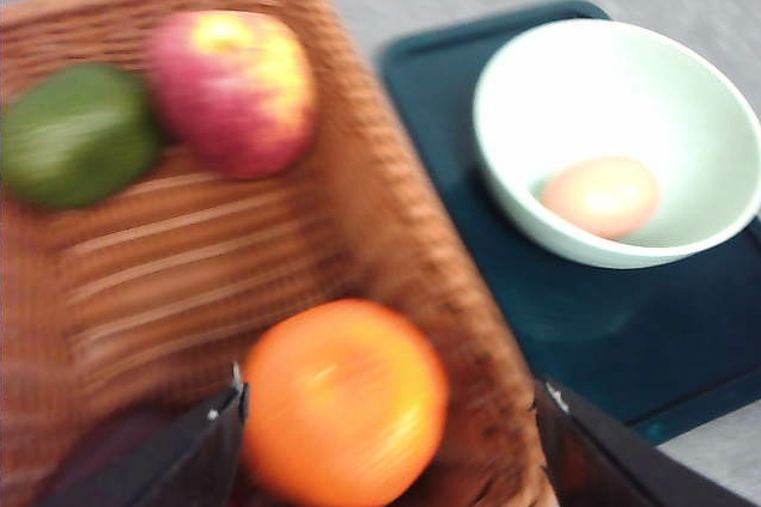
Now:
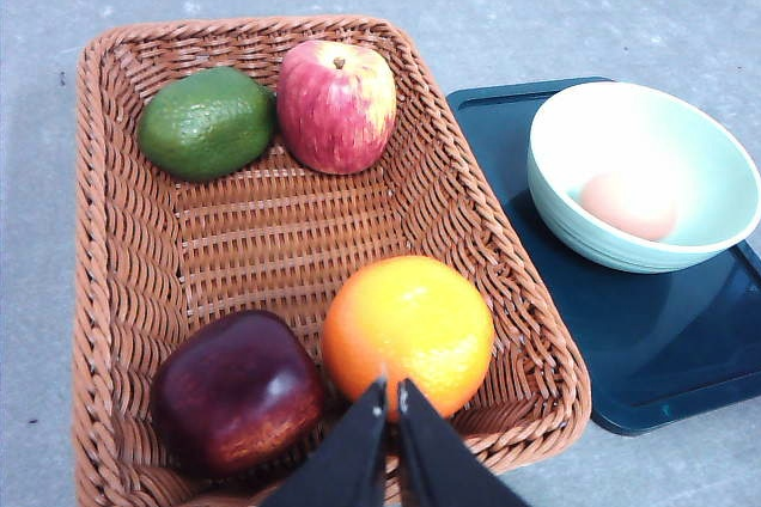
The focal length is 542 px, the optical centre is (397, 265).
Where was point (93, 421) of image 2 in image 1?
out of view
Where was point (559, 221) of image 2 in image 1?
[521, 216]
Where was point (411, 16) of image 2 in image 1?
out of view
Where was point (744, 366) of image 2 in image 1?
[744, 359]
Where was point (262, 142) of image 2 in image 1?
[152, 151]
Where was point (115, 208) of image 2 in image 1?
out of view
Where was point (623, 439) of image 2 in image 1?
hidden
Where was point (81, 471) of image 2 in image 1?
out of view
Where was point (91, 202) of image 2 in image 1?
out of view
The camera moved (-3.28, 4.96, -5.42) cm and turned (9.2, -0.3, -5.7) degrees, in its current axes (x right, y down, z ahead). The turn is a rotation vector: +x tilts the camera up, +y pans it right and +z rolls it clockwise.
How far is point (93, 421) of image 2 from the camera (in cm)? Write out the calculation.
Same point in image 1: out of view, so can't triangulate
Estimated depth ≈ 19.6 cm
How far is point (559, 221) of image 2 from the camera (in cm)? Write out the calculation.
Same point in image 1: (521, 216)
Lens distortion: small
Corrected for the turn = (521, 216) rotated by (-9.2, 0.3, 5.7) degrees = (524, 316)
Shift in y = 316 − 221 = 95 px
Pixels from centre = 316 − 265 = 51 px
Depth = (focal length × move down − pixels from centre × move ahead) ÷ shift = (542 × 4.96 − 51 × (-5.42)) ÷ 95 = (2688.32 − (-276.42)) ÷ 95 = 2964.74 ÷ 95 = 31.2 cm
